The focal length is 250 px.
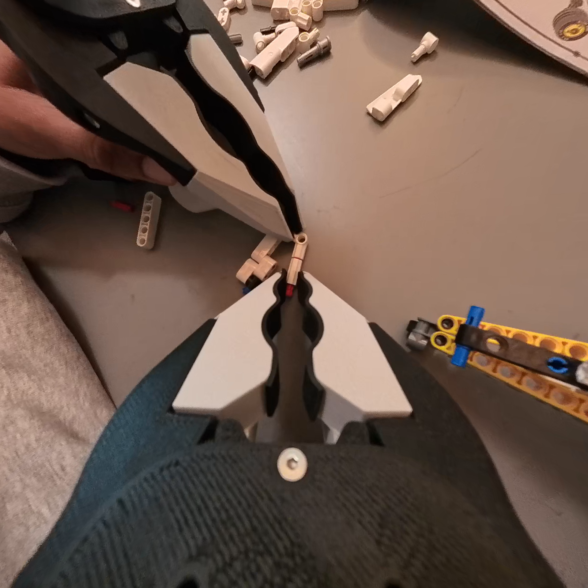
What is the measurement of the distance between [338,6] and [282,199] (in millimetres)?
153

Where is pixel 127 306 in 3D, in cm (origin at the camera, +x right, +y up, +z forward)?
(-11.6, -0.9, 17.2)

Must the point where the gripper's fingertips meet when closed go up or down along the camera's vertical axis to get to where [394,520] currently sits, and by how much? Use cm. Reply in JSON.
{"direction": "down", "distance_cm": 5.4}

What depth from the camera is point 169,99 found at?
0.10 metres

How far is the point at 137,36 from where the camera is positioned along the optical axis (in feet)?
0.33

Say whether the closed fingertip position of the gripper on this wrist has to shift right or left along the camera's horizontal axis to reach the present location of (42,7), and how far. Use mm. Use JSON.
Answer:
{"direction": "left", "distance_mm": 78}

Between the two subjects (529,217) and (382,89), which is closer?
(529,217)

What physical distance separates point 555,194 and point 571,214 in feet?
0.05

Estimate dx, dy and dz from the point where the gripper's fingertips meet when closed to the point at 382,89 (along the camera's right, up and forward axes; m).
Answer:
(0.058, 0.121, 0.010)

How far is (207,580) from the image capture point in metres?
0.04

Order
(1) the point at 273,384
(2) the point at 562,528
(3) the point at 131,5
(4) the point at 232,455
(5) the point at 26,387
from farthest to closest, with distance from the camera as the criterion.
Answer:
(5) the point at 26,387
(2) the point at 562,528
(3) the point at 131,5
(1) the point at 273,384
(4) the point at 232,455

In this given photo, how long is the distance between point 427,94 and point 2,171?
0.26 meters

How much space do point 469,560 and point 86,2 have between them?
17.6 centimetres

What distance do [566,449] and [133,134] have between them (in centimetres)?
24.1

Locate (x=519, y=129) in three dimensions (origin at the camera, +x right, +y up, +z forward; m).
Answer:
(0.134, 0.098, 0.147)

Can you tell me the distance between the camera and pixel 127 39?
0.10 m

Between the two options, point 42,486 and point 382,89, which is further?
point 382,89

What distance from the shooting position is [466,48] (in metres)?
0.16

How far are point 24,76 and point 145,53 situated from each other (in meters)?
0.06

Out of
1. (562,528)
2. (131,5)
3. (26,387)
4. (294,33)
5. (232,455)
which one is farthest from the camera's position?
(294,33)

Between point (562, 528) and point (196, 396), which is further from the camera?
point (562, 528)

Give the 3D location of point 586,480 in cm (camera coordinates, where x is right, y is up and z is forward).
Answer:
(14.3, -9.1, 12.1)

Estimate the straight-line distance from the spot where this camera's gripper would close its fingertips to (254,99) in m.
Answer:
0.09

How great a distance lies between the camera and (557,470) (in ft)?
0.41

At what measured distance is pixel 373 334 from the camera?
0.288 feet

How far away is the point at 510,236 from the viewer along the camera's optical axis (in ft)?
0.46

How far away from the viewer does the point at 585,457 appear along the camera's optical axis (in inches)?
4.81
